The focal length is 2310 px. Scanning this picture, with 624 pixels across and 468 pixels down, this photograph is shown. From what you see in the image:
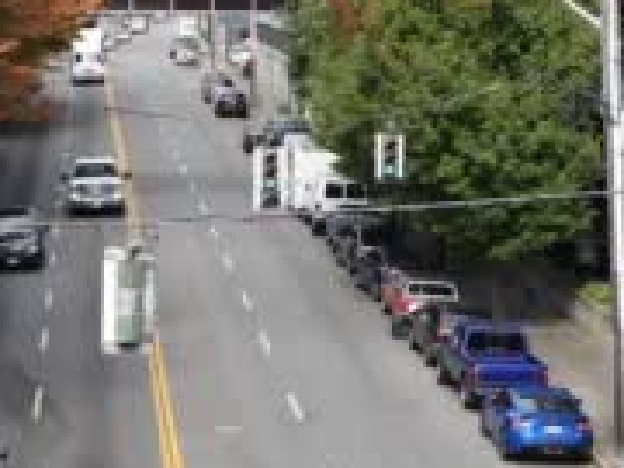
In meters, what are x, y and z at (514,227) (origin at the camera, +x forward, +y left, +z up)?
(54.67, -4.78, 0.17)

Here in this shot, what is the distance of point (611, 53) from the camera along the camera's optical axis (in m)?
40.6

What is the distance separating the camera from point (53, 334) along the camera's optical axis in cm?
5554

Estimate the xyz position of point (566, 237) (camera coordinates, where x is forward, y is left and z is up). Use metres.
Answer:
(55.29, -6.08, -0.08)

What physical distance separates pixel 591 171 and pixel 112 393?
44.1 ft

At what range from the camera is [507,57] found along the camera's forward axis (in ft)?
181

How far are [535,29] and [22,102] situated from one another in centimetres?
1324

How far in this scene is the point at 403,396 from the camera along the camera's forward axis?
48266 millimetres

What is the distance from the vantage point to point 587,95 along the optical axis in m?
54.5

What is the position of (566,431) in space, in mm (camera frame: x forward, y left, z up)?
(41470, -4547, -3525)

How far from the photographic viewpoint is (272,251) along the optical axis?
6977 centimetres

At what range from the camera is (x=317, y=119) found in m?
66.8

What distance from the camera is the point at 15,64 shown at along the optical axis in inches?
2199

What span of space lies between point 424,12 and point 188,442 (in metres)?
16.7

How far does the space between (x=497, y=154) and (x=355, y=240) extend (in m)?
11.4

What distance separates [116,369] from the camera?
50.9 meters
